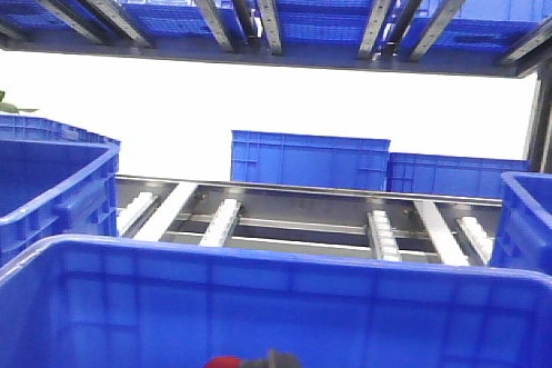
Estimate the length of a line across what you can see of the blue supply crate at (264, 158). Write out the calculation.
Real size ≈ 36.1 cm
Edge pixels: (232, 155), (386, 165)
Size in pixels = √((386 − 232)² + (165 − 155)²) = 154 px
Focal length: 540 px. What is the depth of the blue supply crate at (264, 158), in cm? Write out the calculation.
Depth = focal length × real size / size in pixels = 540 × 36.1 / 154 = 126.6 cm
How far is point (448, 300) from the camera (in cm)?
43.6
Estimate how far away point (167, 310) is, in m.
0.466
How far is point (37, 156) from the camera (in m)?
0.745
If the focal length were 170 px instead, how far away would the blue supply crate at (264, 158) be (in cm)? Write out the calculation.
Depth = focal length × real size / size in pixels = 170 × 36.1 / 154 = 39.9 cm
